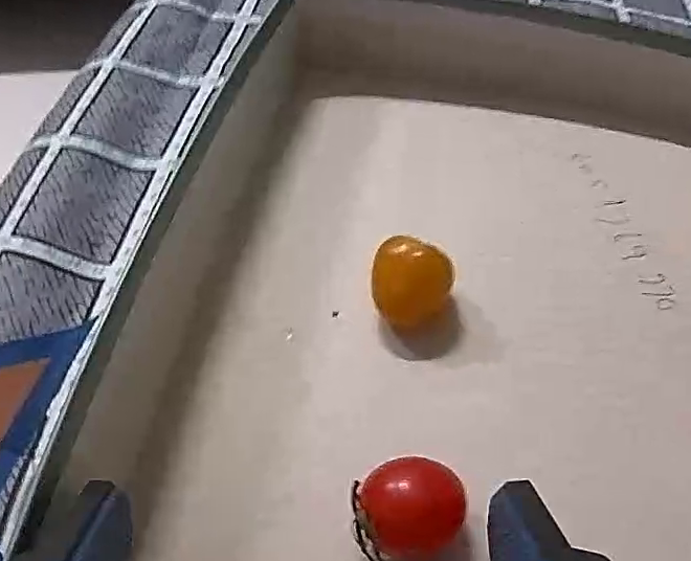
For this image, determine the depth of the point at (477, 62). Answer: Approx. 0.201 m.
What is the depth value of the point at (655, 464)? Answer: Approx. 0.133 m.
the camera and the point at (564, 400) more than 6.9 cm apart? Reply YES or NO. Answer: YES.
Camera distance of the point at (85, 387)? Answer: Approx. 0.116 m.
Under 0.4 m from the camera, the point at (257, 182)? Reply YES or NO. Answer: YES.
